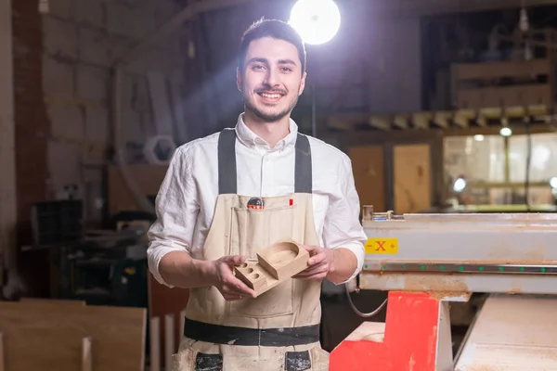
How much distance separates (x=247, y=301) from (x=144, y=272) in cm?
285

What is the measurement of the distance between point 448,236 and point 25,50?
12.1ft

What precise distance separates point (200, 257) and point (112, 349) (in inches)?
68.2

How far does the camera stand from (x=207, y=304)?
1293 millimetres

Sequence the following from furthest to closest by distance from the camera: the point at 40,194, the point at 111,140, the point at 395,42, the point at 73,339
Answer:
the point at 395,42 > the point at 111,140 > the point at 40,194 > the point at 73,339

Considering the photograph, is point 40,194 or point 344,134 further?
point 344,134

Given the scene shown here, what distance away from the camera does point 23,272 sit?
4.45 meters

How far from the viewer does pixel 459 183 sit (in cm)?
289

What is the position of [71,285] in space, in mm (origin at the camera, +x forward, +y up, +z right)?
(4137, -670, -1393)

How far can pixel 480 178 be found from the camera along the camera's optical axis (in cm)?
649

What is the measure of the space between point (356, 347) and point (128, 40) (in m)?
4.60

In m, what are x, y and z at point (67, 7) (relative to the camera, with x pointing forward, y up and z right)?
(4.91, 1.42, -1.68)

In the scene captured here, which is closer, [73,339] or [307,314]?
[307,314]

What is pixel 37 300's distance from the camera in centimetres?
333

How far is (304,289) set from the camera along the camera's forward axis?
1300mm

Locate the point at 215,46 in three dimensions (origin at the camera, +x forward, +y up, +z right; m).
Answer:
(6.93, 1.56, -0.71)

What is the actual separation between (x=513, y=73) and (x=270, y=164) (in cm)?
463

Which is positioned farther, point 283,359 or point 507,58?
point 507,58

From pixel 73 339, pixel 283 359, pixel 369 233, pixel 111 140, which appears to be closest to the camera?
pixel 283 359

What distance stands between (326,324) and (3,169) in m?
2.45

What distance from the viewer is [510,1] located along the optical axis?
5.35 meters

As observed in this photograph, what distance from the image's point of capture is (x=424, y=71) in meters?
7.38

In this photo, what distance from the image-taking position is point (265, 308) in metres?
1.27
